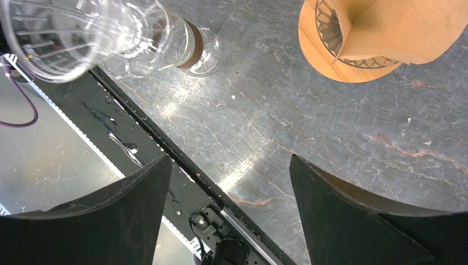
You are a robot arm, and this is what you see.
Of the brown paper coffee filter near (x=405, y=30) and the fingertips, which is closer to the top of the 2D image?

the brown paper coffee filter near (x=405, y=30)

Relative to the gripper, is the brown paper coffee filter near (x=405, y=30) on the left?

nope

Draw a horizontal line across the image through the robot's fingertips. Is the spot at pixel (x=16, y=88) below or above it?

above

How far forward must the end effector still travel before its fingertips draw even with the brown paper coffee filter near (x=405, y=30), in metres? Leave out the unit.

0.114

